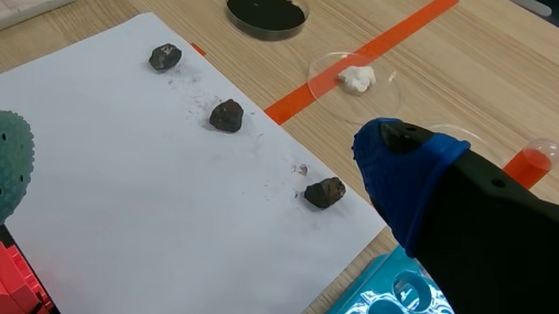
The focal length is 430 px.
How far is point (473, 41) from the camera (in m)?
0.482
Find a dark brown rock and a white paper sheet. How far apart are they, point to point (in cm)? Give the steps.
Dark brown rock: at (324, 193), depth: about 31.2 cm
White paper sheet: at (175, 242), depth: about 29.3 cm
Gap in the image plane: about 10.9 cm
Depth gap = 31.2 - 29.3 = 1.9 cm
Straight-line distance = sqrt(gap in the image plane^2 + depth gap^2) = sqrt(10.9^2 + 1.9^2) = 11.1 cm
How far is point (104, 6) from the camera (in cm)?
43.5
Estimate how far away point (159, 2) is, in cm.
44.9
